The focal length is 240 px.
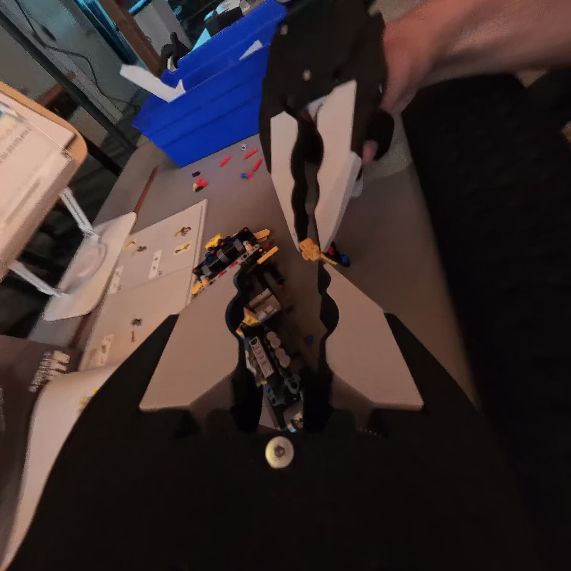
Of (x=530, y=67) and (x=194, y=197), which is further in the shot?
(x=194, y=197)

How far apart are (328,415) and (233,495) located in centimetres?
14.2

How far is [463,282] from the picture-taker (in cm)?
17.0

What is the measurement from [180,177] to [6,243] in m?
0.28

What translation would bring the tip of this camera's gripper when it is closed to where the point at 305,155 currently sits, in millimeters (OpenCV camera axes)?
(15, -86, 32)

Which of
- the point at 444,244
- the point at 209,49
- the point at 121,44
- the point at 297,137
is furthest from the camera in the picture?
the point at 121,44

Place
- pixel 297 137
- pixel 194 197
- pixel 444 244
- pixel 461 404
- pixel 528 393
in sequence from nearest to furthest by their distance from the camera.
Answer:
pixel 461 404 → pixel 528 393 → pixel 297 137 → pixel 444 244 → pixel 194 197

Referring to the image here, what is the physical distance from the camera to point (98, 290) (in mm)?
413

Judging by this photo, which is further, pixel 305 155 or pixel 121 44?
pixel 121 44

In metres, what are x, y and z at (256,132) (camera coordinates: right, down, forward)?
(-0.052, -0.275, 0.431)

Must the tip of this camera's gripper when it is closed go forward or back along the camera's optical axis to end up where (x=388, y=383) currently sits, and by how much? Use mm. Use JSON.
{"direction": "back", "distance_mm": 85}

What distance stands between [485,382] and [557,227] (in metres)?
0.11

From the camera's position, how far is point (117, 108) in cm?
409.9

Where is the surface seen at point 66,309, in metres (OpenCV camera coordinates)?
(-0.395, 0.044, 0.431)

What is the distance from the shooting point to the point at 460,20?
17.7cm

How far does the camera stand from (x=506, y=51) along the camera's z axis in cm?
19.1

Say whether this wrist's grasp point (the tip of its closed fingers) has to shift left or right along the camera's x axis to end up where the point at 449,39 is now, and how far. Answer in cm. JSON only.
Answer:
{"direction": "right", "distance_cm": 12.5}

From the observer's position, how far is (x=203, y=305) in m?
0.10

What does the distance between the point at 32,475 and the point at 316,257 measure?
0.39 metres

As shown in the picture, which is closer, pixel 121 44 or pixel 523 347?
pixel 523 347

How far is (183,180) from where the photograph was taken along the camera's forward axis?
0.47m

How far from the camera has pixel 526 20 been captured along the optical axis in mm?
178

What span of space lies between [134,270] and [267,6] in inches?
20.41

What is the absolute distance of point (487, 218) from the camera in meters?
0.18

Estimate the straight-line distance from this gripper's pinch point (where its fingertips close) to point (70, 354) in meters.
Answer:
0.37

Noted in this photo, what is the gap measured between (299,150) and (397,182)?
135mm

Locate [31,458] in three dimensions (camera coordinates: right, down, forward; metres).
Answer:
(-0.289, 0.196, 0.272)
